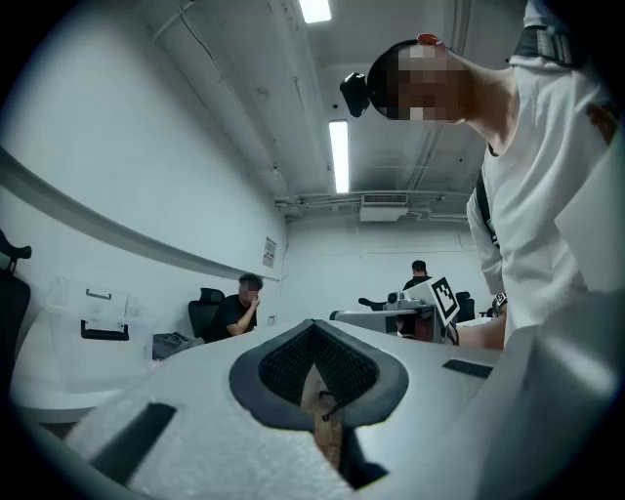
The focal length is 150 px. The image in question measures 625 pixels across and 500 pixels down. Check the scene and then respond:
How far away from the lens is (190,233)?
1218 mm

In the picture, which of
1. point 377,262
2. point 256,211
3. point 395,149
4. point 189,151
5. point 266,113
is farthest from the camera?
point 377,262

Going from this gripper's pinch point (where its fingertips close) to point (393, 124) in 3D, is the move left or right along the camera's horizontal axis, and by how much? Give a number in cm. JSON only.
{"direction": "right", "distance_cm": 100.3}

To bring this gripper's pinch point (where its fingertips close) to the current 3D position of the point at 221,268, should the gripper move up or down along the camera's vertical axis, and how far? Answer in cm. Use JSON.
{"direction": "down", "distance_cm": 21.8}

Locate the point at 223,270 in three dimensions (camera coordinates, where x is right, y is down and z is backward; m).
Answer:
(-1.176, 0.314, -1.764)

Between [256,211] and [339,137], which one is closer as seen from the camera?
[339,137]

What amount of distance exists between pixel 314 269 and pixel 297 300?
726mm

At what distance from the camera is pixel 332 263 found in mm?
2896

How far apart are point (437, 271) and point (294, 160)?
3.23 metres

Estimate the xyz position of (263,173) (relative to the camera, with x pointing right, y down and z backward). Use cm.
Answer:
(-78.0, -119.1, -214.8)

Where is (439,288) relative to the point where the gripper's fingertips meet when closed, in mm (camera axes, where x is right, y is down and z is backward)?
(176, 6, -57)

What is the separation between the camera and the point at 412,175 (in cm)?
206.2

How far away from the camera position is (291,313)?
2785 mm

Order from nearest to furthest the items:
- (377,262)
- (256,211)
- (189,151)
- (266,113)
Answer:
(189,151)
(266,113)
(256,211)
(377,262)

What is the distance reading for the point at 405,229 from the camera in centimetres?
269.9

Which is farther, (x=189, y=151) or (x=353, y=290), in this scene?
(x=353, y=290)

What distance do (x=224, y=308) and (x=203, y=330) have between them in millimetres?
397

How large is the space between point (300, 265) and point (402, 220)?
2366 millimetres

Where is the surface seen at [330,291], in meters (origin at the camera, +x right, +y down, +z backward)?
(0.360, 0.851, -2.743)

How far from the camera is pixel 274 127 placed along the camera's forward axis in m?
1.54

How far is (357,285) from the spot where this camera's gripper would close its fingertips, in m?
2.76

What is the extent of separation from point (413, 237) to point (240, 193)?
10.499ft

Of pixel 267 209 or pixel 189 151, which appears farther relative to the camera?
pixel 267 209

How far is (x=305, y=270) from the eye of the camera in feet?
9.79

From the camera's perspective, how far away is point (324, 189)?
2.62 meters

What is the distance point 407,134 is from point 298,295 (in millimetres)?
3233

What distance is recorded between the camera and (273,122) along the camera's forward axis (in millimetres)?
1483
